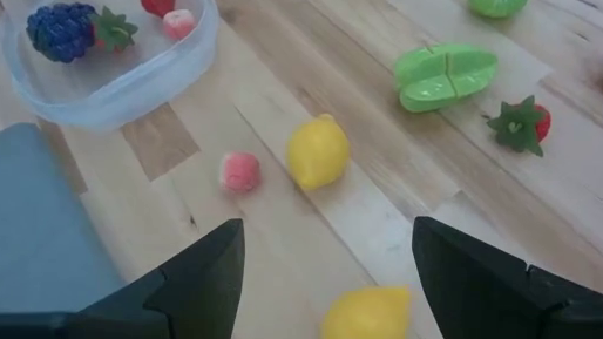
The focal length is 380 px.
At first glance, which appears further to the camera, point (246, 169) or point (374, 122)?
point (374, 122)

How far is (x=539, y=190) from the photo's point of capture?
26.1 centimetres

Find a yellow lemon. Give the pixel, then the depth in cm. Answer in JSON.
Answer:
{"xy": [364, 329], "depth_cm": 20.0}

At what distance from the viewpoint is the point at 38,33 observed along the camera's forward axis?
0.317m

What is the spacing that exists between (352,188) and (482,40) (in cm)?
17.7

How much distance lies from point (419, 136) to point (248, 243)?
5.84 inches

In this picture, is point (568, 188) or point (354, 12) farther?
point (354, 12)

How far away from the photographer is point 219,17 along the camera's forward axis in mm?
369

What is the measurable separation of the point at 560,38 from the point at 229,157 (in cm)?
28.8

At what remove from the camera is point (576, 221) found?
0.250m

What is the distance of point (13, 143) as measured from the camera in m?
0.298

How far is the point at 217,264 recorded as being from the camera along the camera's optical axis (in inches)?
3.09

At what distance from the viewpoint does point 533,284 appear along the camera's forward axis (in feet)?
0.219

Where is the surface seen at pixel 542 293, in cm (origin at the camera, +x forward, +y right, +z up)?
(6.4, 4.0, -2.1)

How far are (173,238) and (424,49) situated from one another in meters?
0.229

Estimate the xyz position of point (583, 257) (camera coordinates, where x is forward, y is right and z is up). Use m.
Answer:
(0.239, 0.175, -0.055)

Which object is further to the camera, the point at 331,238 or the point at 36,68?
the point at 36,68

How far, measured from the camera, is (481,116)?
0.291 metres
